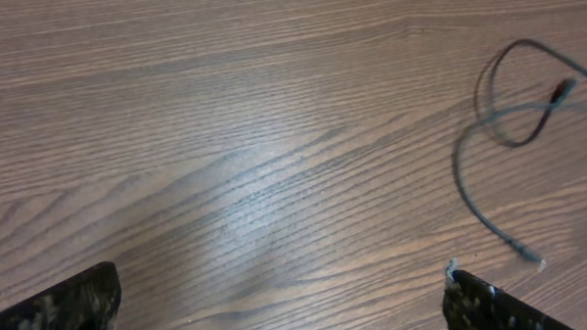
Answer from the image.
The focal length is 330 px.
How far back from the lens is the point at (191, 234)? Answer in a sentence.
The distance from the camera to the point at (191, 234) is 271mm.
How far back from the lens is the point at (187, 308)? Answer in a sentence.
The distance from the camera to the point at (187, 308) is 260mm.
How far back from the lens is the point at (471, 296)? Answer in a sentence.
The distance from the camera to the point at (471, 296) is 83mm.
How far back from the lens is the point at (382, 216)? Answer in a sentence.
The distance from the camera to the point at (382, 216) is 314mm.
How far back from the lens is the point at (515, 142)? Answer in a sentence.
The distance from the camera to the point at (515, 142) is 367mm.
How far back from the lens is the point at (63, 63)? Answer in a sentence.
The distance from the camera to the point at (63, 63) is 271mm.
